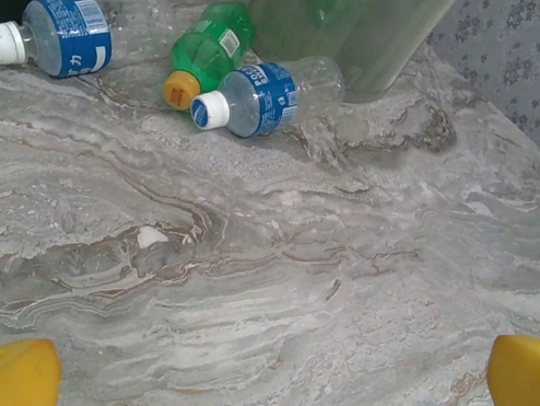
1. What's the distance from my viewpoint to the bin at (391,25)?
The depth is 43.7 cm.
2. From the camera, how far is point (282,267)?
Point (282,267) sits about 33.9 cm away.
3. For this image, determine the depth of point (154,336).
27.2 cm.
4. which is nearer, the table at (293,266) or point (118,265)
I'd say point (118,265).
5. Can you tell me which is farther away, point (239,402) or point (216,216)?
point (216,216)
